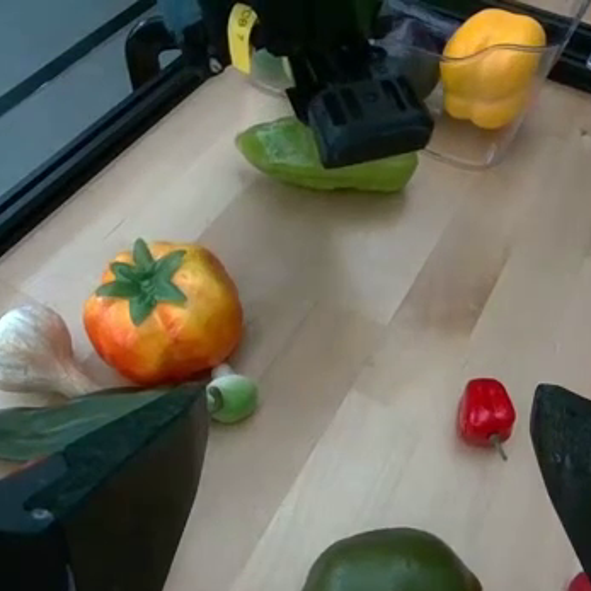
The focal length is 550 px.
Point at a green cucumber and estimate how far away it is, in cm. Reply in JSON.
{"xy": [31, 424], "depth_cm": 26.6}
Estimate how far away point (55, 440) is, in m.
0.263
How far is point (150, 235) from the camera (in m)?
0.373
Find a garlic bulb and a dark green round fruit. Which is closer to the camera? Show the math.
Garlic bulb: pixel (28, 348), depth ≈ 28.0 cm
Dark green round fruit: pixel (390, 571), depth ≈ 22.4 cm
Comparison: 22.4 < 28.0
Closer: dark green round fruit
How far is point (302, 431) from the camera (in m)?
0.302
